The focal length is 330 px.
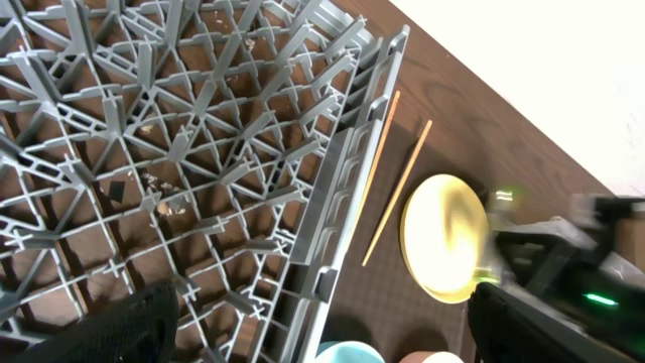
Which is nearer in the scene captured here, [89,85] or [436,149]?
[89,85]

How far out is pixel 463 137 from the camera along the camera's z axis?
567 mm

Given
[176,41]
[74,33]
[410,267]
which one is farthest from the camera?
[410,267]

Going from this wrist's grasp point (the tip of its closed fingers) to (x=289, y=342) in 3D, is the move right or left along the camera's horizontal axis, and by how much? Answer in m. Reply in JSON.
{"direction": "left", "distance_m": 0.031}

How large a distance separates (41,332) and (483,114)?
67.1 centimetres

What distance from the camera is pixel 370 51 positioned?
43.2 centimetres

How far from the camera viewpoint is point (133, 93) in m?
0.31

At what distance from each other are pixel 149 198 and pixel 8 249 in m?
0.10

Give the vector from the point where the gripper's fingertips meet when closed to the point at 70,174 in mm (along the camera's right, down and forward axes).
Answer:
(-182, -39, 137)

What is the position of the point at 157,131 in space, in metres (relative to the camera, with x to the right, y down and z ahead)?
(-0.164, -0.050, 0.319)

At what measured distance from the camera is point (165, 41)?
0.33 metres

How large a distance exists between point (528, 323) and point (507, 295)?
1.2 cm

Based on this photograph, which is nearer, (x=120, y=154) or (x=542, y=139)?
(x=120, y=154)

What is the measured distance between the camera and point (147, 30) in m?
0.32

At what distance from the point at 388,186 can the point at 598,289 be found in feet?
0.81

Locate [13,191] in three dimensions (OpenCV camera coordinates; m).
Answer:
(-0.249, 0.007, 0.259)

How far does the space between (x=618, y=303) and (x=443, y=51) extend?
17.73 inches

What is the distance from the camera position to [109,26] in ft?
1.01

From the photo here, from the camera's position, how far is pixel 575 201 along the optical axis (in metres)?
0.73

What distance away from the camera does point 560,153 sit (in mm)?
732

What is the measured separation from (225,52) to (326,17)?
166mm

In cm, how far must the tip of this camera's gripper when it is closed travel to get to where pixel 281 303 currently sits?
26.5

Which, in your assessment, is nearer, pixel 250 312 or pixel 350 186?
pixel 250 312

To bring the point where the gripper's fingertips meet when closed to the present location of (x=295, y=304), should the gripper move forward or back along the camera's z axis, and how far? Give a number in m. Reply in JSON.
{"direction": "forward", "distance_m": 0.219}

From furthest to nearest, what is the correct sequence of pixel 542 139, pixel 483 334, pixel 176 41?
1. pixel 542 139
2. pixel 176 41
3. pixel 483 334

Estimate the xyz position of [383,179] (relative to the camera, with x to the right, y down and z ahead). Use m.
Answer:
(0.081, -0.003, 0.458)

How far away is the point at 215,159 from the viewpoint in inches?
13.31
